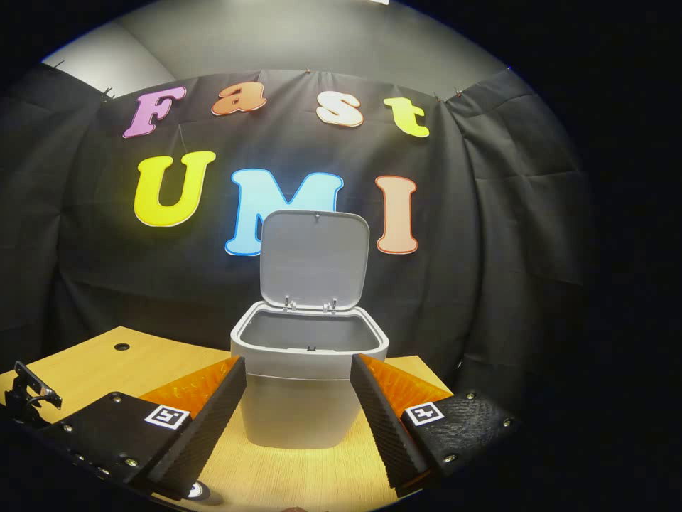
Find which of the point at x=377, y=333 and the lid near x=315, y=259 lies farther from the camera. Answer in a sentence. Comparing the point at x=377, y=333 with the lid near x=315, y=259, the object at greater depth is the lid near x=315, y=259.
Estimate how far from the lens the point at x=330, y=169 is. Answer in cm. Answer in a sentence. From the lens, the point at x=330, y=169 is about 70.5 cm away.
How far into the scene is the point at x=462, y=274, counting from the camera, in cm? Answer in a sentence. The camera is separated from the point at x=462, y=274 by 83.5 cm.
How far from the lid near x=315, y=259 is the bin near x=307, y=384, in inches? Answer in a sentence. As the crow flies, the bin near x=307, y=384 to the lid near x=315, y=259 is 10.4 in.
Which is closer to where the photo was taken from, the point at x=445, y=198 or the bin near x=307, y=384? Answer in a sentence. Of the two, the point at x=445, y=198 and the bin near x=307, y=384, the one nearest the camera is the bin near x=307, y=384.
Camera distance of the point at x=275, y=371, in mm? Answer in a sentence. The distance from the camera to the point at x=275, y=371 is 217 mm.
